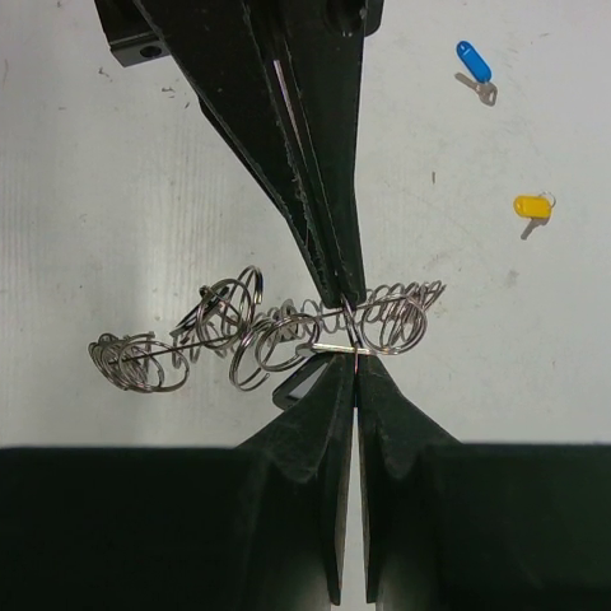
<question>Determine the axial distance between the fingertips and the yellow key at (530, 206). Use millimeters.</question>
<answer>I'd say 336 mm.</answer>
<question>Does the yellow key at (530, 206) appear on the right-hand side relative to the gripper?</question>
<answer>yes</answer>
